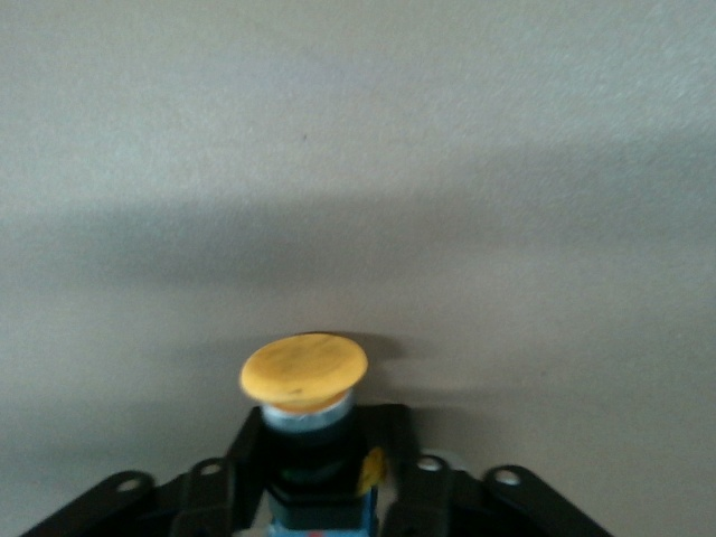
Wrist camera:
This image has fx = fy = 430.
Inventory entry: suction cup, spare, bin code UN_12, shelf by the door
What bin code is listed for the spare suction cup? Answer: UN_12
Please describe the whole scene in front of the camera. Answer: A plain greyish surface with soft, blurry shadows fills most of the view. At the bottom is a black mechanism with jointed arms spreading to both sides, and a round yellow-orange disc sits on a silver collar at its centre. A bit of blue shows below it at the bottom edge.
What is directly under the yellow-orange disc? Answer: A silver collar
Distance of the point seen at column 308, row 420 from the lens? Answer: The depth is 12.5 centimeters.
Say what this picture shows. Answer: It shows a black gripper-like mechanism with a yellow-orange round tip in front of a plain greyish surface.
